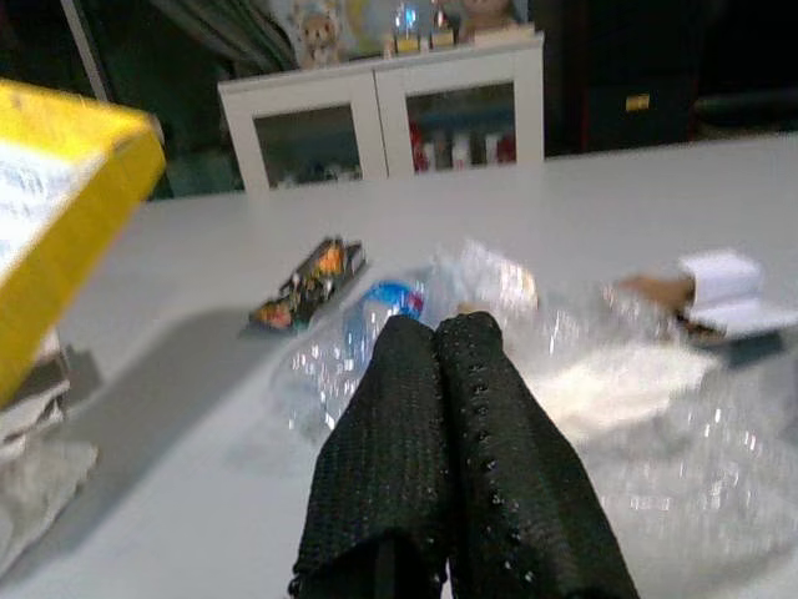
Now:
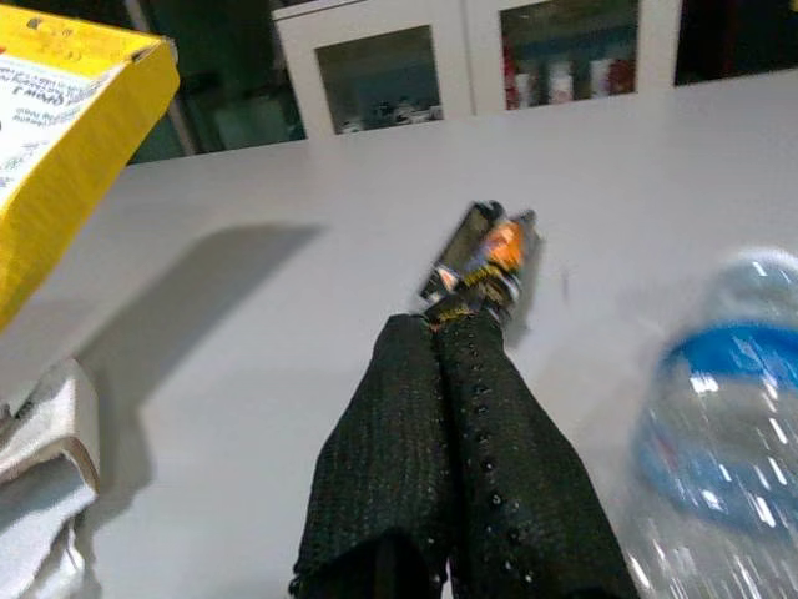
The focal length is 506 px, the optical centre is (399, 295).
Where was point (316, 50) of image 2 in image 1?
[254, 120]
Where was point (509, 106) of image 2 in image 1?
[417, 169]
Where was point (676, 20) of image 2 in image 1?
[542, 109]
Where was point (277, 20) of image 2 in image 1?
[222, 92]
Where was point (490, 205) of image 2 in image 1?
[335, 242]
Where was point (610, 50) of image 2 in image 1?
[496, 129]
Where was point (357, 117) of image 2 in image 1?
[292, 174]
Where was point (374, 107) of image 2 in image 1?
[308, 165]
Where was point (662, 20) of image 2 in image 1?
[532, 109]
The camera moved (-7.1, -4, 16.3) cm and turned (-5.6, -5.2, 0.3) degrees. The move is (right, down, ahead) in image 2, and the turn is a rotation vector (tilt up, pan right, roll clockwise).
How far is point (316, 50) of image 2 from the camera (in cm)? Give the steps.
Same point in image 1: (254, 120)
Lens distortion: small
With the camera's turn undone = (254, 120) rotated by (5.6, 5.2, -0.3) degrees = (297, 68)
Shift in x = 297 − 316 = -19 px
Pixels from centre = 297 − 399 = -102 px
Depth = (focal length × move right − pixels from centre × move ahead) ÷ shift = (506 × (-7.1) − (-102) × 16.3) ÷ (-19) = (-3592.6 − (-1662.6)) ÷ (-19) = -1930 ÷ (-19) = 101.6 cm
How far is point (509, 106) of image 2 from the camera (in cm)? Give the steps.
Same point in image 1: (417, 169)
Lens distortion: small
With the camera's turn undone = (417, 169) rotated by (5.6, 5.2, -0.3) degrees = (464, 114)
Shift in x = 464 − 509 = -45 px
Pixels from centre = 464 − 399 = 65 px
Depth = (focal length × move right − pixels from centre × move ahead) ÷ shift = (506 × (-7.1) − 65 × 16.3) ÷ (-45) = (-3592.6 − 1059.5) ÷ (-45) = -4652.1 ÷ (-45) = 103.4 cm
